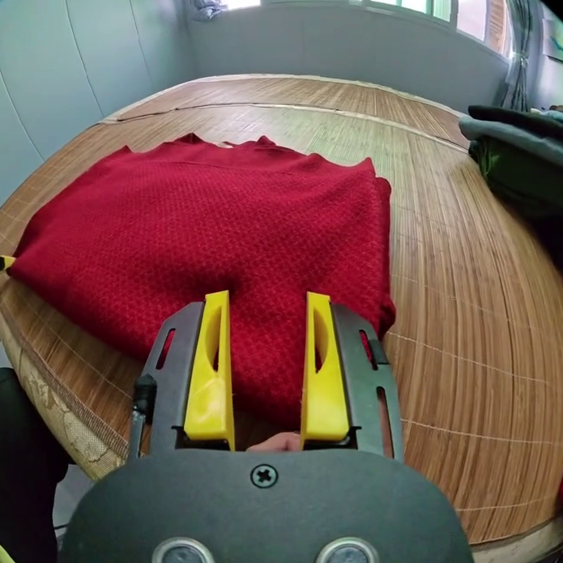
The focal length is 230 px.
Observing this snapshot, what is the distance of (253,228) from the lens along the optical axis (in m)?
0.218

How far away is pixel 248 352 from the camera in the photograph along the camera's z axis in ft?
0.491

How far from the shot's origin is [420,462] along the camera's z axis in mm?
132

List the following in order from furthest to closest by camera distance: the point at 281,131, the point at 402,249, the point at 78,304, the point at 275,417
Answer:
the point at 281,131 → the point at 402,249 → the point at 78,304 → the point at 275,417

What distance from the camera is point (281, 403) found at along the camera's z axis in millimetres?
132

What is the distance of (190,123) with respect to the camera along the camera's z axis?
1.746ft

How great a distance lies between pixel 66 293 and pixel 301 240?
255mm

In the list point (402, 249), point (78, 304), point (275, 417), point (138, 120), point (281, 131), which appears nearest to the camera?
point (275, 417)

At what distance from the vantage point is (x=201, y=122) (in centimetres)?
52.6

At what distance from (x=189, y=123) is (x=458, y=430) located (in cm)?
81.5

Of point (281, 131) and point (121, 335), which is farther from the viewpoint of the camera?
point (281, 131)

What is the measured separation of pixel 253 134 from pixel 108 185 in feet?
1.028

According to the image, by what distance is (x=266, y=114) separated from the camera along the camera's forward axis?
54.2 centimetres

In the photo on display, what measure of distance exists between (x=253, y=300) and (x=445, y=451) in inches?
8.60

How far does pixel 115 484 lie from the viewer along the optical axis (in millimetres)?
32

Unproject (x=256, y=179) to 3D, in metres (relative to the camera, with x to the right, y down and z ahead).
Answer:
(-0.032, -0.135, 0.286)

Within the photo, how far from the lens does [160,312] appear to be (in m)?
0.166

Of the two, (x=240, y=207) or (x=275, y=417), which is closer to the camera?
(x=275, y=417)

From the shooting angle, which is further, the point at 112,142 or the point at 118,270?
the point at 112,142

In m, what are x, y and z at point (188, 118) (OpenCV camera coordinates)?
(-0.271, -0.501, 0.566)

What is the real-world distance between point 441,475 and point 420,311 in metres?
0.163

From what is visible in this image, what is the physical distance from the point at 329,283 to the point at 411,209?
233 millimetres

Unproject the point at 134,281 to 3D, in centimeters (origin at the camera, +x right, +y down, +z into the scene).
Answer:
(-13.2, -0.3, 18.1)
